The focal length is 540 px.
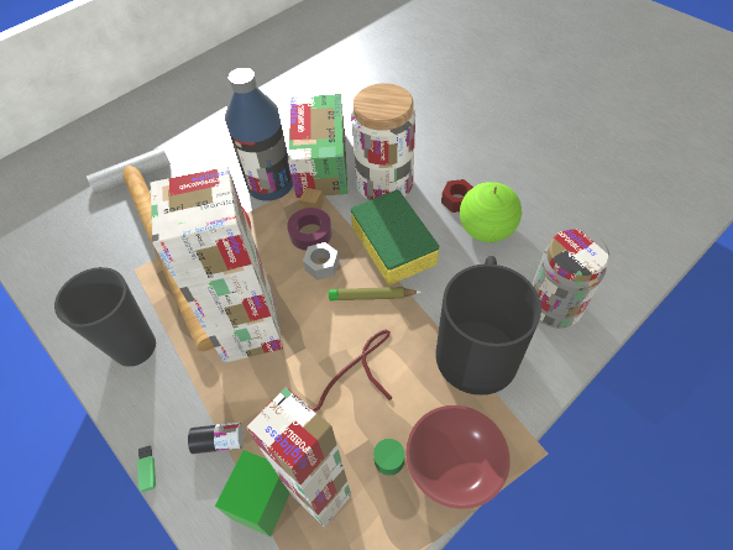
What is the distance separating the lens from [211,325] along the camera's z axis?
543mm

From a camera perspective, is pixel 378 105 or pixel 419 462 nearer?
pixel 419 462

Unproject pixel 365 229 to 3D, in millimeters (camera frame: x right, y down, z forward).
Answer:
(-1, -56, 663)

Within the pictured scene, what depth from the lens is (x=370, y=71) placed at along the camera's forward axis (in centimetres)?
90.4

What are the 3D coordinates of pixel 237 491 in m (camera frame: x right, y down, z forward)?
(-0.112, 0.188, 0.471)

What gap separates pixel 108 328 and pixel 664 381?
3.822ft

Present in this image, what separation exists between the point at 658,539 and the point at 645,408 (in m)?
0.265

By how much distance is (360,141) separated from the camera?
25.84 inches

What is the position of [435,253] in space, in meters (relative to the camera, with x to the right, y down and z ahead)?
(0.083, -0.025, 0.650)

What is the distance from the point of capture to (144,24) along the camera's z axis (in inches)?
33.62

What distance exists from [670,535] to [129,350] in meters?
1.045

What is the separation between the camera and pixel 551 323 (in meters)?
0.605

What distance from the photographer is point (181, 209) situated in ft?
1.468

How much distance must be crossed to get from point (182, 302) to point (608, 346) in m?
0.485

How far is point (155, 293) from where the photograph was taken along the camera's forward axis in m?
0.667

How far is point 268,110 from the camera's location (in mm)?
651

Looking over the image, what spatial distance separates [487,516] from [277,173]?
2.609ft

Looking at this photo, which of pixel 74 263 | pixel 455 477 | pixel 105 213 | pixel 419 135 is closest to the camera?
pixel 455 477

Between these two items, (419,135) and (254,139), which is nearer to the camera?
(254,139)

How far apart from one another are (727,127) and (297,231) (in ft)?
2.090

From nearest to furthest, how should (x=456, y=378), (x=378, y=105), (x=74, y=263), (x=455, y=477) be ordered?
1. (x=455, y=477)
2. (x=456, y=378)
3. (x=378, y=105)
4. (x=74, y=263)

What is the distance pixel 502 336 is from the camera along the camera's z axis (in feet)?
1.996

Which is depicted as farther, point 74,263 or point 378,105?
point 74,263
